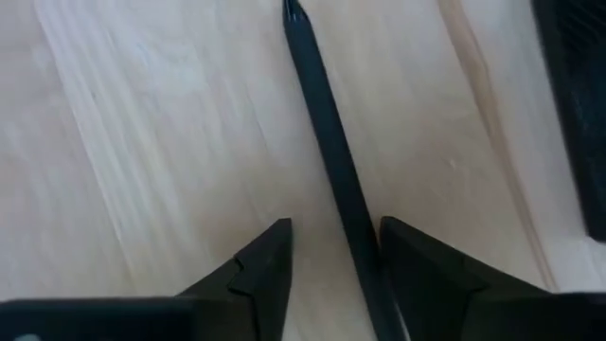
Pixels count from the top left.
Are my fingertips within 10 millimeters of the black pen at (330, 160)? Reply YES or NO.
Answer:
NO
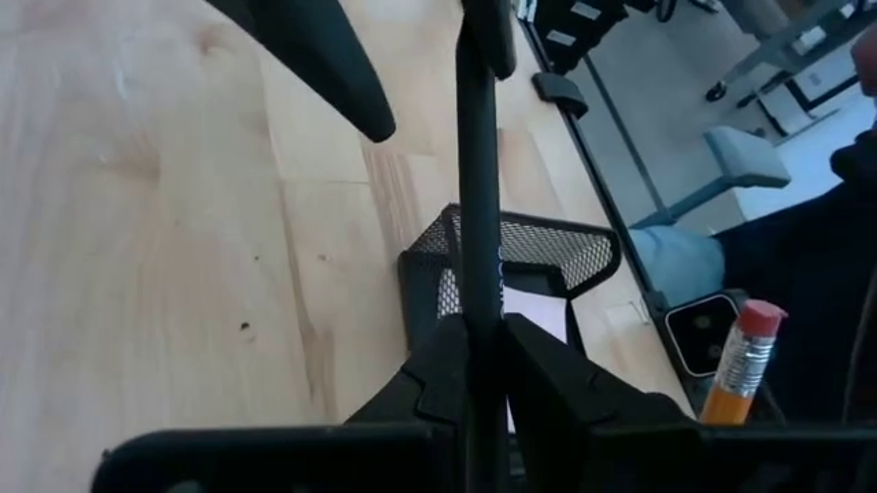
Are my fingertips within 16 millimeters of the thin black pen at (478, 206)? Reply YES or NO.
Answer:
NO
